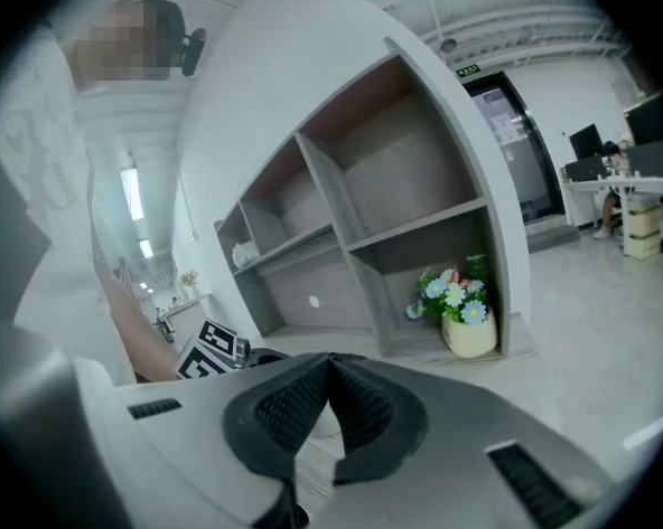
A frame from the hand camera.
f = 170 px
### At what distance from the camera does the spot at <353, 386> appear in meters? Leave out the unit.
0.076

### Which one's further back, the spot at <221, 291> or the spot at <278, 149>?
spot at <221, 291>

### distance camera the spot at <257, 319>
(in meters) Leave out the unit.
0.777

